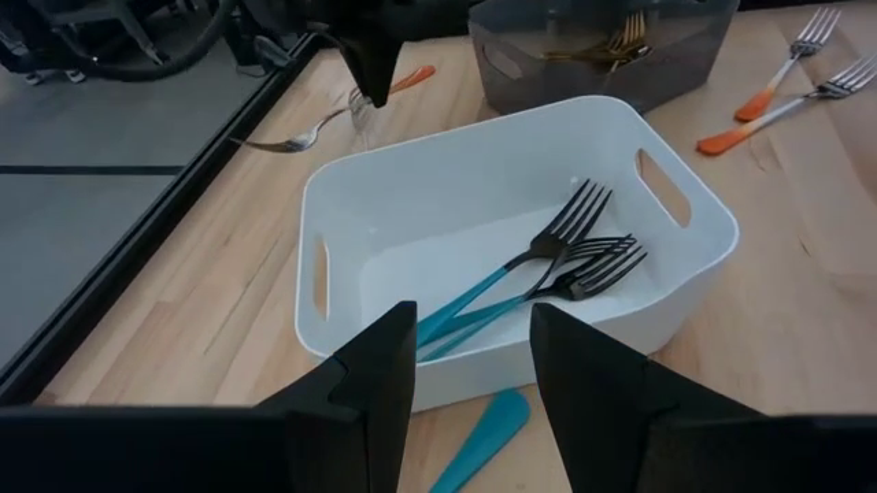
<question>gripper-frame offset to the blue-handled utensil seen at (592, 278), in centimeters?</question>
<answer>Move the gripper 8.0 centimeters right, 5.2 centimeters down and 14.9 centimeters forward.</answer>
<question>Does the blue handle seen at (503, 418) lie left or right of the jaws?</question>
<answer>Going by the photo, right.</answer>
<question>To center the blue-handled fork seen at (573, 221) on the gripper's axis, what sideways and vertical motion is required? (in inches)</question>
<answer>Aligning the claw with the blue-handled fork seen at (573, 221) in the tool frame takes 3.1 inches right and 1.1 inches down.</answer>
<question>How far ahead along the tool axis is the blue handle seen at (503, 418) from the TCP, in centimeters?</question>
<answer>Looks like 8.8 centimeters.</answer>
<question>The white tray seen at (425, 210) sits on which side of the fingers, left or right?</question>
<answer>Should be left.</answer>
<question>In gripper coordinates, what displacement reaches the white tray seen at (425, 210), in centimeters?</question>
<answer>The TCP reaches the white tray seen at (425, 210) after a tool-frame translation of 2.2 centimeters left, 2.3 centimeters down and 19.9 centimeters forward.</answer>
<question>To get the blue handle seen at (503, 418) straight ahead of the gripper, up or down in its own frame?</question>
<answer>In gripper coordinates, the vertical direction toward the blue handle seen at (503, 418) is down.</answer>
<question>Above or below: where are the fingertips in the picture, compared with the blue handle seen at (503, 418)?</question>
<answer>In the picture, the fingertips are above the blue handle seen at (503, 418).</answer>
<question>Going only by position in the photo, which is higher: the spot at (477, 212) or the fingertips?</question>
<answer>In the photo, the spot at (477, 212) appears higher than the fingertips.</answer>
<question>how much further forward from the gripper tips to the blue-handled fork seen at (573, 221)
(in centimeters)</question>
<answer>About 19.0 centimeters.</answer>
